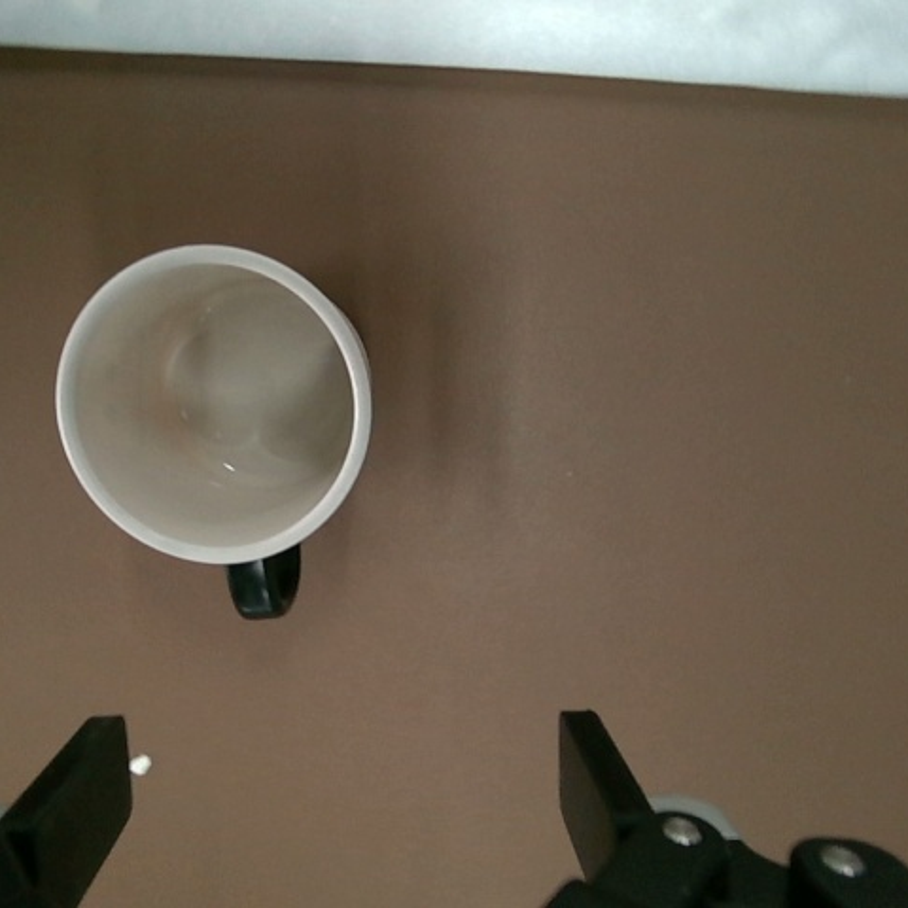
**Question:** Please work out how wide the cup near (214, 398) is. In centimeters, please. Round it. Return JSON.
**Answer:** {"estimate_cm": 10}

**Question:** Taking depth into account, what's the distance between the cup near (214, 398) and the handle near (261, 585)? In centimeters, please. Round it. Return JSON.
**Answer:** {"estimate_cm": 9}

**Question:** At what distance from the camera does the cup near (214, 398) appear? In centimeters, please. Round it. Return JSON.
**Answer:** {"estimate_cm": 30}

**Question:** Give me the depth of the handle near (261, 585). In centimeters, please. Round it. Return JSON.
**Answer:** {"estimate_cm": 25}

